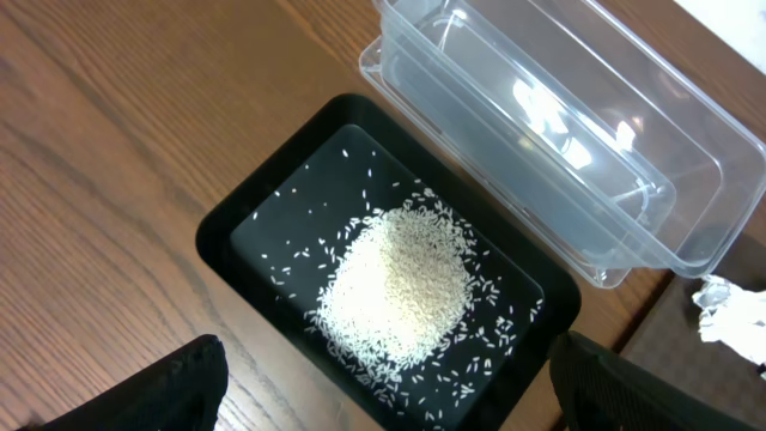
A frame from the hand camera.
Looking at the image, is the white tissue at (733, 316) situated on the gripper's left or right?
Right.
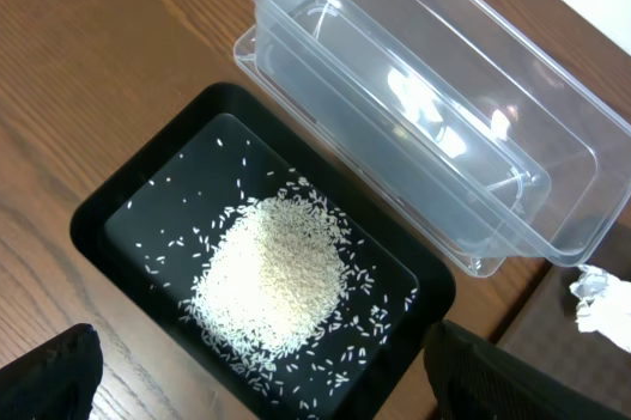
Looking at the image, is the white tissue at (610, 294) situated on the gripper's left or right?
Right.
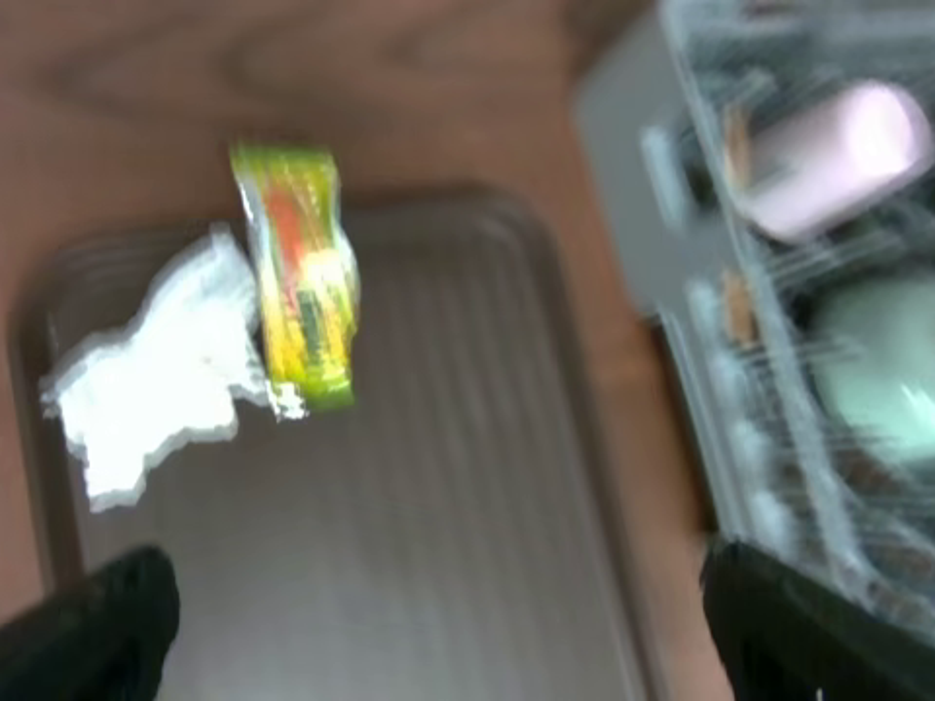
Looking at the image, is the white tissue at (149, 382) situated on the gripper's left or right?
Left.
